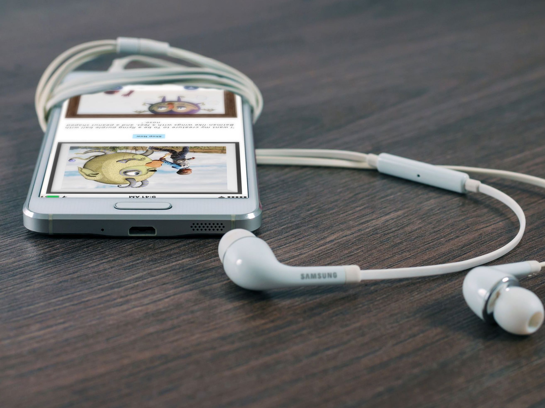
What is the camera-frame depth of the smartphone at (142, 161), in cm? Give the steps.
Edges: (22, 210), (262, 210)
Real span across the line of sight: about 6.9 cm
Apparent span = 262 - 22 = 240 px
Focal length: about 1540 px
Depth = focal length * real span / apparent span = 1540 * 6.9 / 240 = 44.3 cm
